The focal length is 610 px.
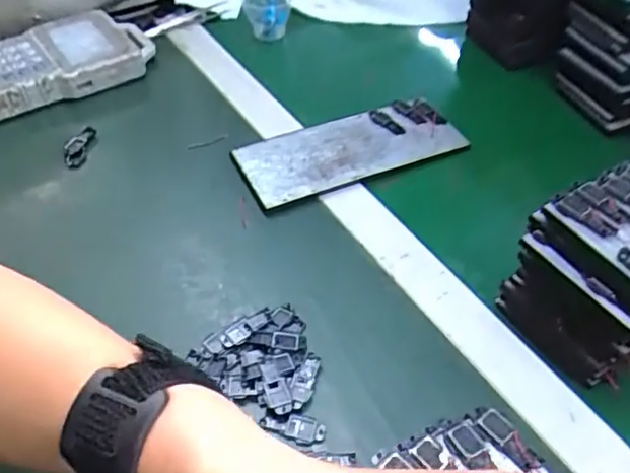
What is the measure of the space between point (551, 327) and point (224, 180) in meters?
0.268

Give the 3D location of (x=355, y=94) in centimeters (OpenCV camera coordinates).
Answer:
(5.2, -18.3, 78.2)

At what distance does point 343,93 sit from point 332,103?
0.018m

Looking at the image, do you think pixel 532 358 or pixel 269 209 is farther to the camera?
pixel 269 209

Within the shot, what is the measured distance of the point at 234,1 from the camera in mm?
845

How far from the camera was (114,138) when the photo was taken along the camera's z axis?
1.815ft

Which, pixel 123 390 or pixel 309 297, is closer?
pixel 123 390

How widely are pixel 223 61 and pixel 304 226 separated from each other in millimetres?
230

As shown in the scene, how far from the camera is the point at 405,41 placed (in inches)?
28.73

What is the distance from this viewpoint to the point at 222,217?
0.469 m

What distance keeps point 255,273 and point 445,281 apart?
0.462ft

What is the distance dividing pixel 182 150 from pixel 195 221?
90mm

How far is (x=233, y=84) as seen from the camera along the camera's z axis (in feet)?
2.078

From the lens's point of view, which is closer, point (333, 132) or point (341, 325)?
point (341, 325)

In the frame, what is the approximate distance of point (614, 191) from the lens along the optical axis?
36.3 cm

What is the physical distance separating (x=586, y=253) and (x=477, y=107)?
0.313 m

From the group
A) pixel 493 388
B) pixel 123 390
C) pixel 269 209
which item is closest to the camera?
pixel 123 390

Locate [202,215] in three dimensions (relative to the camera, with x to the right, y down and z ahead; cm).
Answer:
(-8.9, -1.7, 48.1)

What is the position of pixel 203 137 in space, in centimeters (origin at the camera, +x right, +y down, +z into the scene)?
(-10.0, -8.9, 54.2)

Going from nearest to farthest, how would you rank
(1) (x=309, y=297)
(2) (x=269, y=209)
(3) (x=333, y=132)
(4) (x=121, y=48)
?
(1) (x=309, y=297) → (2) (x=269, y=209) → (3) (x=333, y=132) → (4) (x=121, y=48)

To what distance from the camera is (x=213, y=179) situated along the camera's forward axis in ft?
1.614

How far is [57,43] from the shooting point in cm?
58.6

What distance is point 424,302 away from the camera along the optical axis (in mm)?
435
